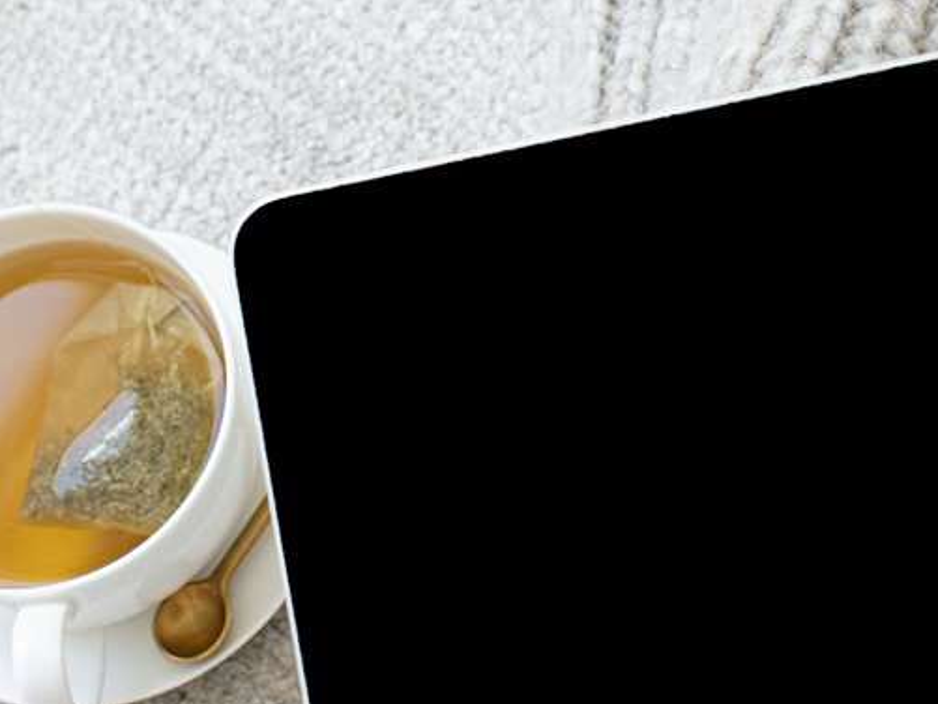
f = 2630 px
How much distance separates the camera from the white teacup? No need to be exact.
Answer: 23 inches
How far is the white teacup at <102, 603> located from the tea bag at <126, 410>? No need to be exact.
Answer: 2 inches
